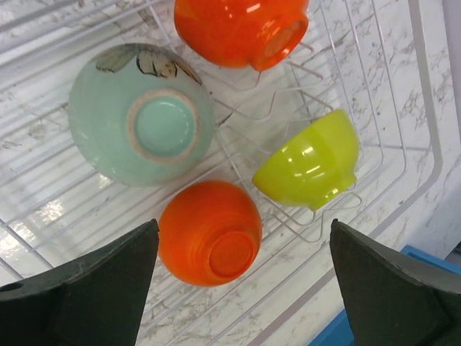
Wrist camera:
### Using the lime-green bowl at pixel [309, 171] as the anchor, say whether the orange-outside bowl at pixel [209, 225] is right or left of it in the image.
left

### For the pale mint bowl at pixel [142, 124] and the dish rack at pixel [63, 210], which is closer to the gripper's fingertips?
pale mint bowl

### As seen in the frame, should the orange-outside bowl at pixel [209, 225] be carried up or down to reach the pale mint bowl at pixel [142, 124]?
up

### To place the lime-green bowl at pixel [309, 171] at the orange-outside bowl at pixel [209, 225], would a person move it down or up in the picture?
down

